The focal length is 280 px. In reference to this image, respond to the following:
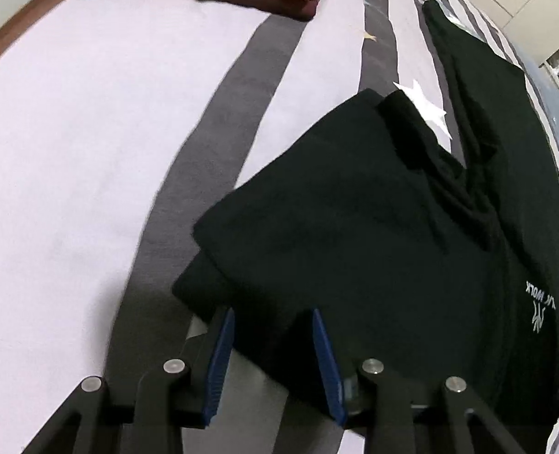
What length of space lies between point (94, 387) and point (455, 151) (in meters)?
0.311

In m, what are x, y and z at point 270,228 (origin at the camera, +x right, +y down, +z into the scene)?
(-0.005, 0.001, 0.155)

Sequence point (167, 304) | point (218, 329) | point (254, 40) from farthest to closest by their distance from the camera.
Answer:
point (254, 40) > point (167, 304) > point (218, 329)

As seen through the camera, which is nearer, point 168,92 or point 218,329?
point 218,329

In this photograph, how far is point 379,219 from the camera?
17.6 centimetres

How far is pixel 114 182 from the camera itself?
153 mm

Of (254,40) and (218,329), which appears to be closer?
(218,329)

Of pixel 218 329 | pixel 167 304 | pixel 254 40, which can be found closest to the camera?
pixel 218 329

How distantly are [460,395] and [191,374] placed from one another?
8.0cm

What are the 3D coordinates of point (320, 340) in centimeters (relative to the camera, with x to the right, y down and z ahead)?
(1.5, 4.1, 9.7)

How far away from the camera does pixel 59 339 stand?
0.115 m

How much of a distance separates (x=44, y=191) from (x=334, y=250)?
0.194 meters

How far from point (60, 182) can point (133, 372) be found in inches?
5.10

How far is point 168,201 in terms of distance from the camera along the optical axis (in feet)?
0.505

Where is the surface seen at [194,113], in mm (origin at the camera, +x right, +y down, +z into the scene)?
(-59, -79, 178)

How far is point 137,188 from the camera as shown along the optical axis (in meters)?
0.155

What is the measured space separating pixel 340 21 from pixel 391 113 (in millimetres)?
161

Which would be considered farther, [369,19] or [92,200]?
[369,19]

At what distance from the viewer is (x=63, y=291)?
4.89 inches

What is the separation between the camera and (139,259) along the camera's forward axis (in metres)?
0.141

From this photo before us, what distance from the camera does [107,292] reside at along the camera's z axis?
131mm

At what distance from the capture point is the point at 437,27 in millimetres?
332

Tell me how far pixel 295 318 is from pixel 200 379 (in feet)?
0.251
